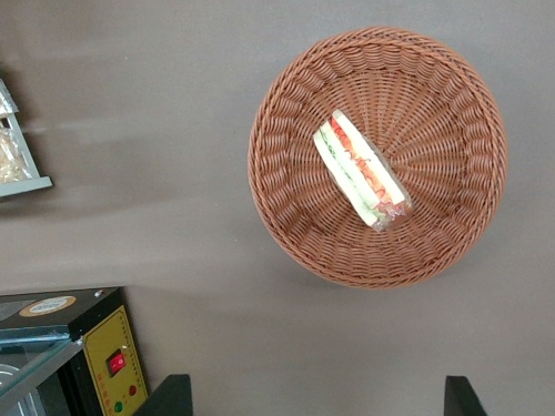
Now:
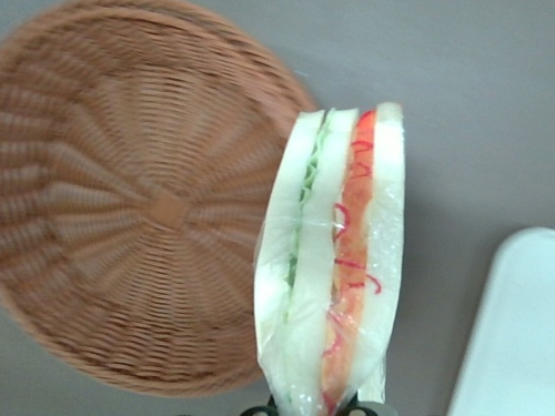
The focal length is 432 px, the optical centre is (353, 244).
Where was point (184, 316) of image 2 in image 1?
[402, 233]
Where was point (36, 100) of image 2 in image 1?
[285, 121]
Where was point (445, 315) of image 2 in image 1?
out of view
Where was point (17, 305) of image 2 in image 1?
[307, 254]
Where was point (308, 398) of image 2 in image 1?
moved
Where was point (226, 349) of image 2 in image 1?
[440, 241]
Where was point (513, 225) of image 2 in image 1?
out of view
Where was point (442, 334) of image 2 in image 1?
out of view
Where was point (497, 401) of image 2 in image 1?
out of view
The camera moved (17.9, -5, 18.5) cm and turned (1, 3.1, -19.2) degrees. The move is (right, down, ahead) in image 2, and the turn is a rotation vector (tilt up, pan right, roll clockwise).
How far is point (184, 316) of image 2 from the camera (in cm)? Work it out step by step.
Match in image 1: (402, 233)
Lens distortion: small
Corrected for the turn = (402, 233) rotated by (-1, -3.1, 19.2) degrees = (379, 253)
Parallax in x = 379 - 184 = 195 px
Pixels from centre = 379 - 353 = 26 px
Depth = (focal length * move right - pixels from centre * move ahead) / parallax = (432 * 17.9 - 26 * 18.5) / 195 = (7732.8 - 481) / 195 = 7251.8 / 195 = 37.2 cm
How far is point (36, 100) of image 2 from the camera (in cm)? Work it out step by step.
Match in image 1: (285, 121)
Lens distortion: small
Corrected for the turn = (285, 121) rotated by (-1, -3.1, 19.2) degrees = (305, 109)
Parallax in x = 305 - 36 = 269 px
Pixels from centre = 305 - 353 = -48 px
Depth = (focal length * move right - pixels from centre * move ahead) / parallax = (432 * 17.9 - (-48) * 18.5) / 269 = (7732.8 - (-888)) / 269 = 8620.8 / 269 = 32.0 cm
